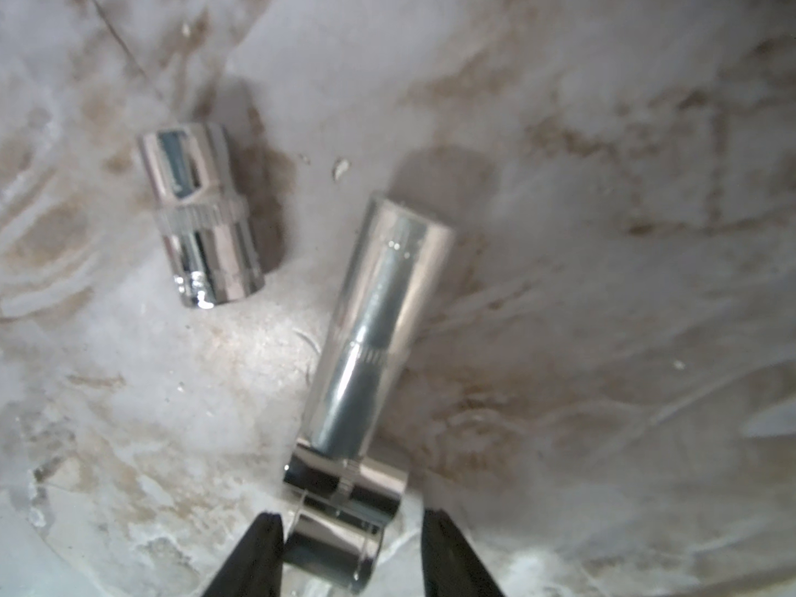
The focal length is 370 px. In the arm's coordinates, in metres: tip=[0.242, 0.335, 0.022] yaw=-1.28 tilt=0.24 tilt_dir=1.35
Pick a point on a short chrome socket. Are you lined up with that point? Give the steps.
Short chrome socket: pixel (331, 546)
Spot straight below the gripper: (356, 531)
Error right in the image ≈ -0.003 m
Error up in the image ≈ 0.007 m (as if seen from straight overhead; perspective puts the point's pixel below the landing spot)
Image right, in the arm's axes = (cos(yaw), sin(yaw)) = (cos(-1.28), sin(-1.28)) = (0.287, -0.958)
Image up, in the arm's axes = (-sin(yaw), cos(yaw)) = (0.958, 0.287)
Move = error right * image right + error up * image up = -0.003 * (0.287, -0.958) + 0.007 * (0.958, 0.287) = (0.006, 0.005) m
Target = tip + move = (0.242, 0.335) + (0.006, 0.005) = (0.248, 0.340) m
Distance to move = sqrt(0.006^2 + 0.005^2) = 0.008 m
Lined up (within 0.02 m)? 0.008 < 0.02, so yes
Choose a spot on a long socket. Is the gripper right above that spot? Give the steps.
Long socket: pixel (376, 329)
Spot straight below the gripper: (356, 531)
Error right in the image ≈ 0.005 m
Error up in the image ≈ 0.055 m
Image right, in the arm's axes = (cos(yaw), sin(yaw)) = (cos(-1.28), sin(-1.28)) = (0.287, -0.958)
Image up, in the arm's axes = (-sin(yaw), cos(yaw)) = (0.958, 0.287)
Move = error right * image right + error up * image up = 0.005 * (0.287, -0.958) + 0.055 * (0.958, 0.287) = (0.054, 0.011) m
Target = tip + move = (0.242, 0.335) + (0.054, 0.011) = (0.296, 0.346) m
Distance to move = sqrt(0.054^2 + 0.011^2) = 0.055 m
Lined up (within 0.02 m)? 0.055 >= 0.02, so no
